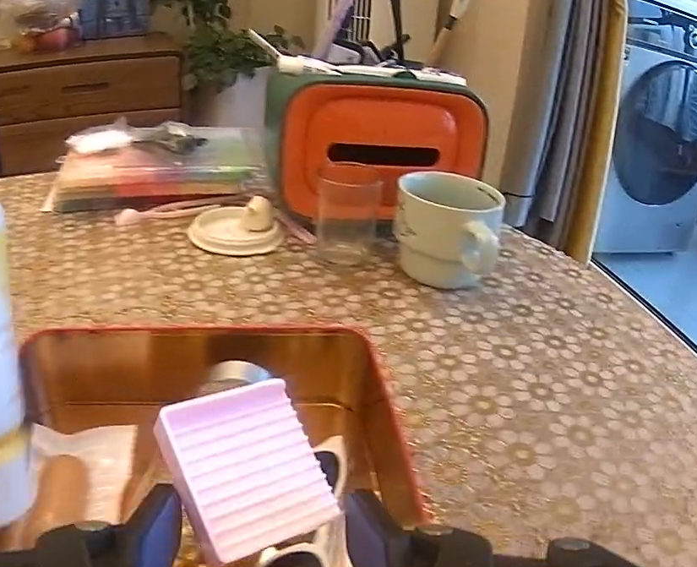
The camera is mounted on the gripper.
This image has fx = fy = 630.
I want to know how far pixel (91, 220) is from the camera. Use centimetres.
Around 56.9 centimetres
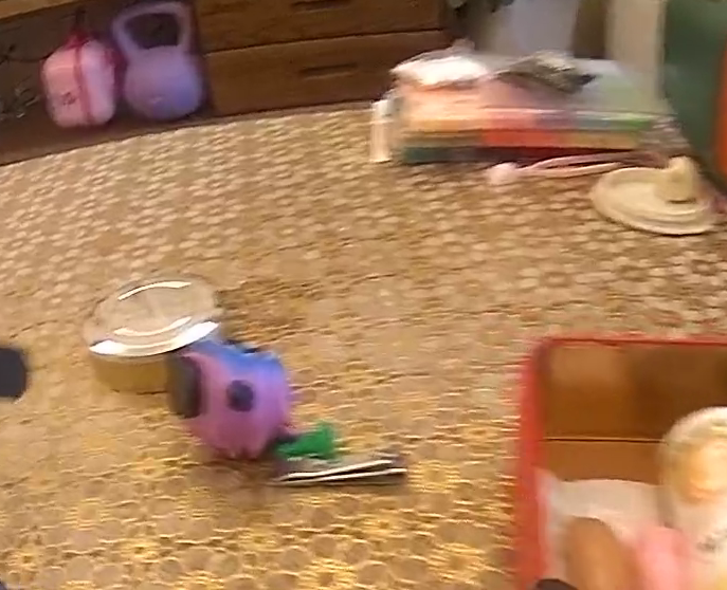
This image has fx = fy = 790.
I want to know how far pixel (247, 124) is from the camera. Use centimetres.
Around 69.2 centimetres
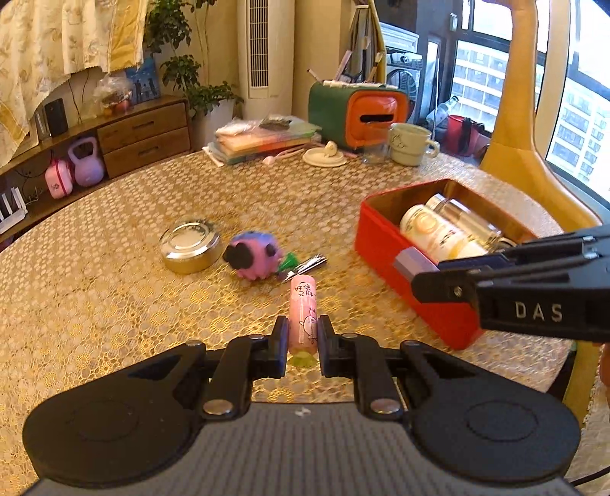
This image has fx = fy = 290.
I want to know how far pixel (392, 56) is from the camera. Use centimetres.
Around 150.4 centimetres
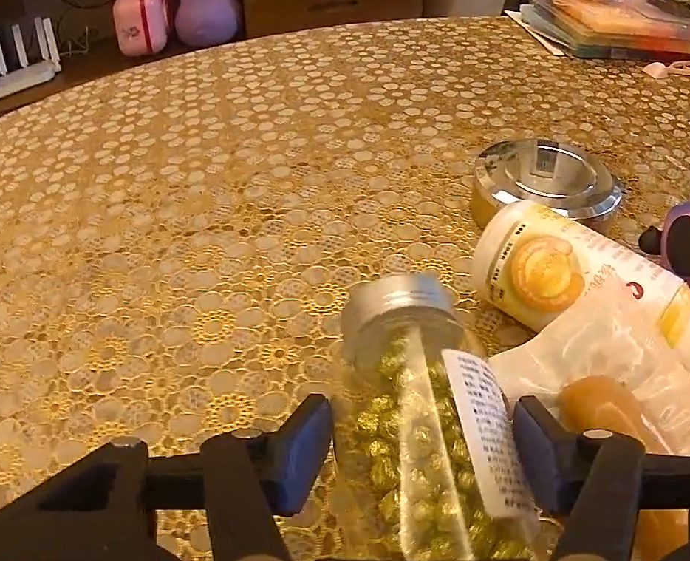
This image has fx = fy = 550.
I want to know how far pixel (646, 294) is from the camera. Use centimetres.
Around 16.7 centimetres
